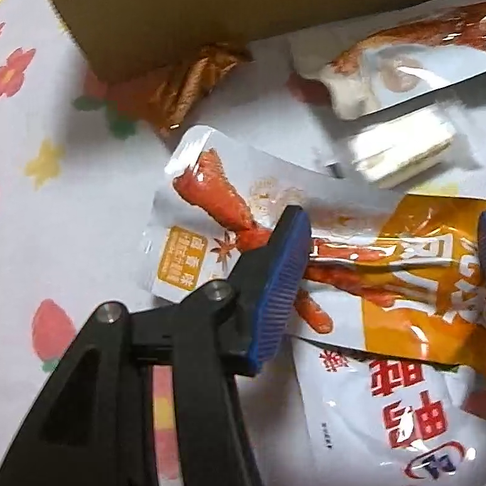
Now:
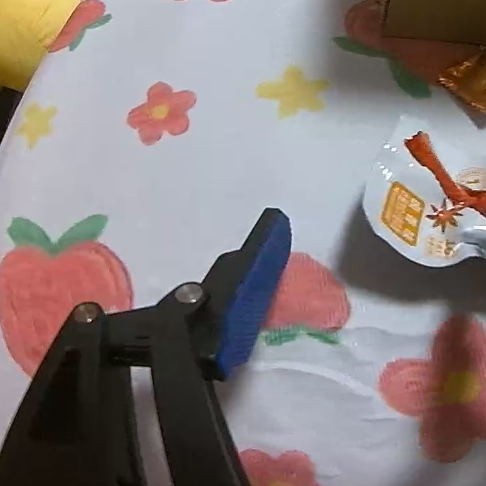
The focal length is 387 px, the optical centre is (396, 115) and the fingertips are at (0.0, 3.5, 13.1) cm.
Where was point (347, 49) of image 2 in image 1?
[80, 108]
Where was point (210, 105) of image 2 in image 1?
[4, 192]
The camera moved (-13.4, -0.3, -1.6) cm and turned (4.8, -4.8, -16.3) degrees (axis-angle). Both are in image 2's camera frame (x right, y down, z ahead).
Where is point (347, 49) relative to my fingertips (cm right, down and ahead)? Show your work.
In image 1: (80, 108)
Lens distortion: too large to triangulate
Estimated depth ~ 19.6 cm
Right of the camera = (x - centre x) * depth / focal length = (347 - 396) * 19.6 / 387 = -2.5 cm
Down from the camera = (y - centre y) * depth / focal length = (49 - 115) * 19.6 / 387 = -3.3 cm
Offset = (right, down, depth) - fingertips = (-2.5, -3.3, 19.6) - (0.0, 3.5, 13.1) = (-2.5, -6.8, 6.5) cm
Between the fingers? no
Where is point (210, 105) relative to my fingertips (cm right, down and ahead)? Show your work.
In image 1: (4, 192)
Lens distortion: too large to triangulate
Estimated depth ~ 16.1 cm
Right of the camera ~ -8.4 cm
Down from the camera ~ -0.4 cm
Offset = (right, down, depth) - fingertips = (-8.4, -0.4, 16.1) - (0.0, 3.5, 13.1) = (-8.4, -3.9, 3.0) cm
Between the fingers? no
